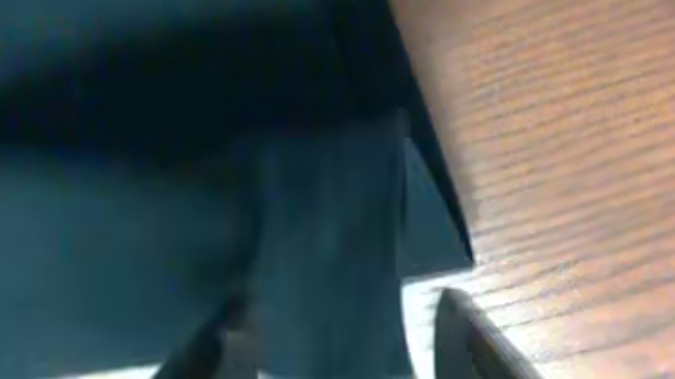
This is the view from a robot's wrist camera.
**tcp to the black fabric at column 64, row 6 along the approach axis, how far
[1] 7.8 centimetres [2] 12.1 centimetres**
2

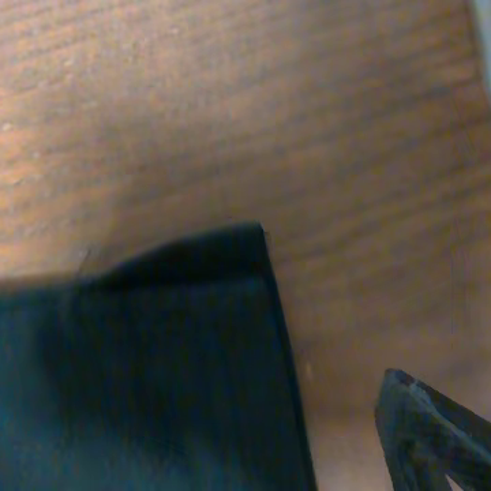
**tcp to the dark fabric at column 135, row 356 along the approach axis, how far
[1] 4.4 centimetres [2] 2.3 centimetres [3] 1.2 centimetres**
2

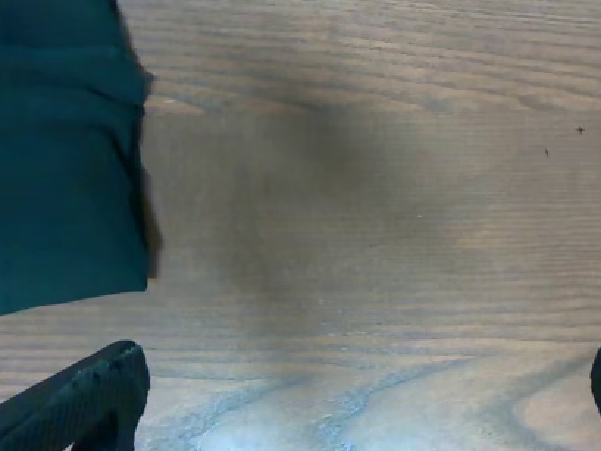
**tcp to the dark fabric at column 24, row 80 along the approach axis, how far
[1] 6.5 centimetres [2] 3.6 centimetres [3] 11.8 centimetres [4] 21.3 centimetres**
4

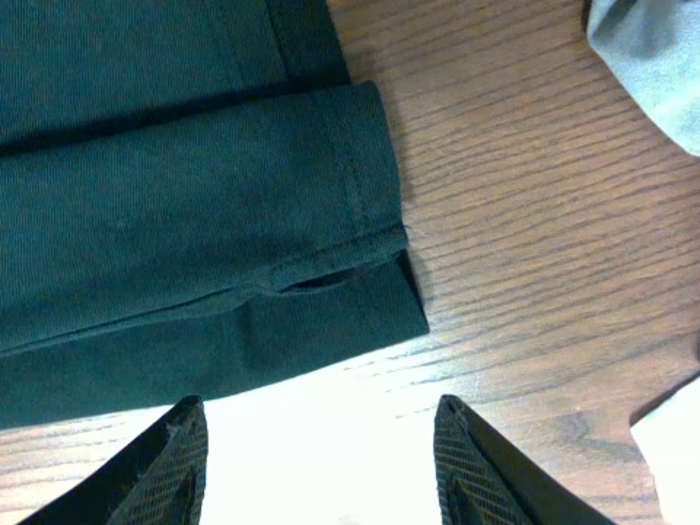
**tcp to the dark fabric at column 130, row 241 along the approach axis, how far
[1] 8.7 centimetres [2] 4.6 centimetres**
1

